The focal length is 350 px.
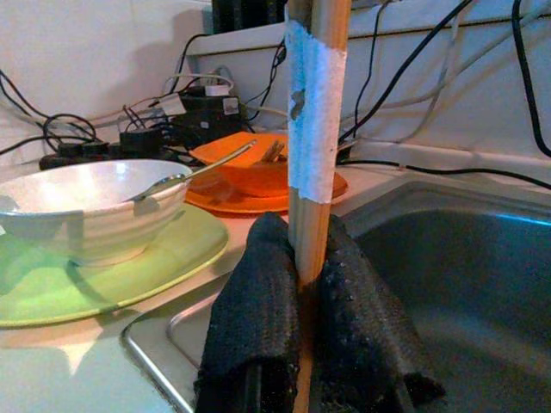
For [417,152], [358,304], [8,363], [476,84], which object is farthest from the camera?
[417,152]

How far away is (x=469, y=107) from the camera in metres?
0.441

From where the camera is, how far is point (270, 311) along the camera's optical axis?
5.9 centimetres

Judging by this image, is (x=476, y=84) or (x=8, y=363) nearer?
(x=8, y=363)

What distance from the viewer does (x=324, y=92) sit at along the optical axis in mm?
68

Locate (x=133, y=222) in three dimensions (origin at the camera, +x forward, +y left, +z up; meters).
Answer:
(0.249, 0.102, -0.014)

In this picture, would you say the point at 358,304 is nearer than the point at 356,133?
Yes

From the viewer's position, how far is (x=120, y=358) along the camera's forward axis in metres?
0.199

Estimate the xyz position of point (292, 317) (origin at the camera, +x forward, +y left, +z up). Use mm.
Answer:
(59, -3, -20)

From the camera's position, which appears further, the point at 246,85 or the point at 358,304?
the point at 246,85

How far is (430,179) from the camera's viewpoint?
0.471m

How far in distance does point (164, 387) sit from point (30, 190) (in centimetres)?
23.7

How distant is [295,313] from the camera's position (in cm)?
6.1

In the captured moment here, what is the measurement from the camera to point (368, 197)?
426mm

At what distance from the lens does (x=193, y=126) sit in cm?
71.9

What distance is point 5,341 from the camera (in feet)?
0.709

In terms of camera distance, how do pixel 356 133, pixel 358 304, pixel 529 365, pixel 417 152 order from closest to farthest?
pixel 358 304
pixel 529 365
pixel 417 152
pixel 356 133

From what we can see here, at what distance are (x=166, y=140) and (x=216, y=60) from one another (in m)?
0.252

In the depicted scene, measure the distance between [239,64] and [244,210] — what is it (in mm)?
492

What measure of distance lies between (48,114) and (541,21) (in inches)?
31.14

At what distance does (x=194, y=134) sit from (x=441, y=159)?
467 millimetres

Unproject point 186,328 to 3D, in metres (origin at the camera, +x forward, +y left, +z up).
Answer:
(0.221, 0.057, -0.080)

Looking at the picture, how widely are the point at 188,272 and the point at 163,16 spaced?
2.438ft
